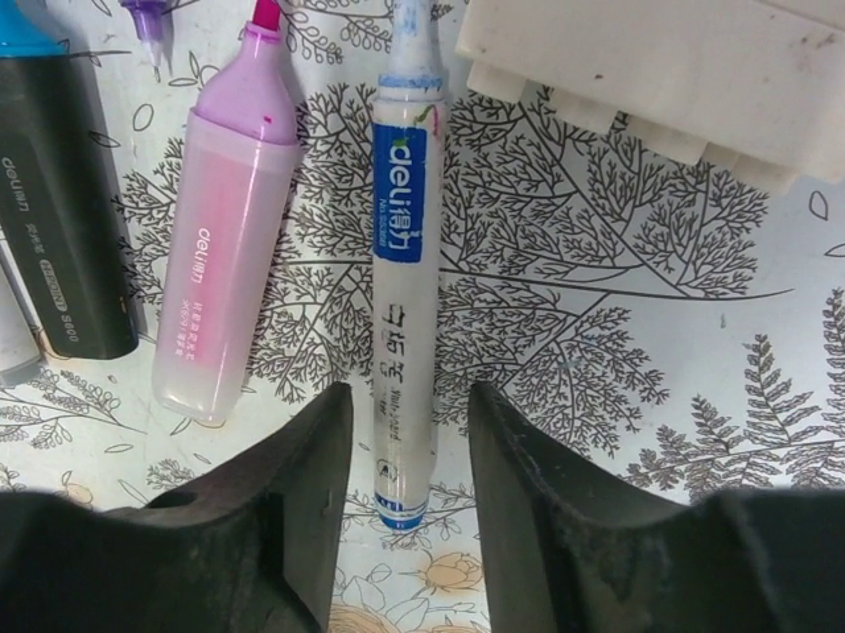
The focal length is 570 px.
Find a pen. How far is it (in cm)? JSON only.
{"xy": [408, 108], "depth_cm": 10.4}
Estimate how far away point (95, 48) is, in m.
0.125
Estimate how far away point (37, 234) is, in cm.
13.2
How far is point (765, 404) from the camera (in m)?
0.142
